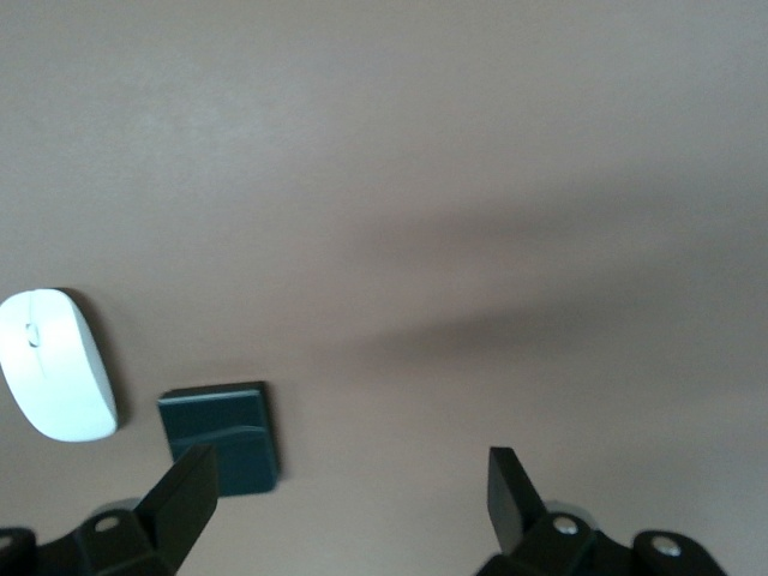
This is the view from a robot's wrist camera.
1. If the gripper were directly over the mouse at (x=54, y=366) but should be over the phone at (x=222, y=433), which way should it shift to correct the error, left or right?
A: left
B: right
B
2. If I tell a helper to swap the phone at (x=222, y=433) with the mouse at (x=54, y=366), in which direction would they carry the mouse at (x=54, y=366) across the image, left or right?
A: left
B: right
B
